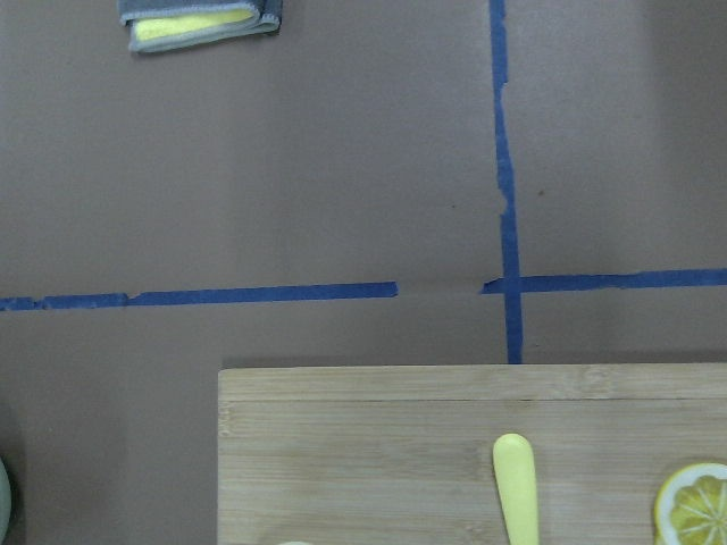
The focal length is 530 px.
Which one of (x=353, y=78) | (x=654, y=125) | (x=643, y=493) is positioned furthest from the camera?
(x=353, y=78)

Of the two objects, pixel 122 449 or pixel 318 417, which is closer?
pixel 318 417

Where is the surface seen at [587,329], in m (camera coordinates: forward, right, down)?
(0.318, 0.135, 0.036)

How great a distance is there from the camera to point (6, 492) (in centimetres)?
36.1

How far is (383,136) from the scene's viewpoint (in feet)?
1.162

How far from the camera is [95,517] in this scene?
0.367m

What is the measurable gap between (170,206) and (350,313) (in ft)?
0.506

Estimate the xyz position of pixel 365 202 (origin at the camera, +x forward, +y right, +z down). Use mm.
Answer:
(352, 0, -46)

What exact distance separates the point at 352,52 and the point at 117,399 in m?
0.295

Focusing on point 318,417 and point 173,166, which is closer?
point 318,417

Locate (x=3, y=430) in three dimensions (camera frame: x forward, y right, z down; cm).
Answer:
(38.8, -26.8, 11.9)

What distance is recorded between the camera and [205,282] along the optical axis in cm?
36.9

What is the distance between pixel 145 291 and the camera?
0.377 meters

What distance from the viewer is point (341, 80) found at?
0.364 meters

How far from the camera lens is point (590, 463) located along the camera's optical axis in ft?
0.963

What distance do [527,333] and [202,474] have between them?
0.234 m

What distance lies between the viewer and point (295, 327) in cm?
35.3

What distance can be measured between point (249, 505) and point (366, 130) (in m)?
0.256

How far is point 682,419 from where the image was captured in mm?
287

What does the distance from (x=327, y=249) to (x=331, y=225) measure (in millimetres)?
16

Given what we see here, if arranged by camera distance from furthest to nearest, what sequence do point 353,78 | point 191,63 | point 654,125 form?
1. point 191,63
2. point 353,78
3. point 654,125

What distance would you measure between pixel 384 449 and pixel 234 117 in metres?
0.249

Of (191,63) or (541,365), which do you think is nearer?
(541,365)
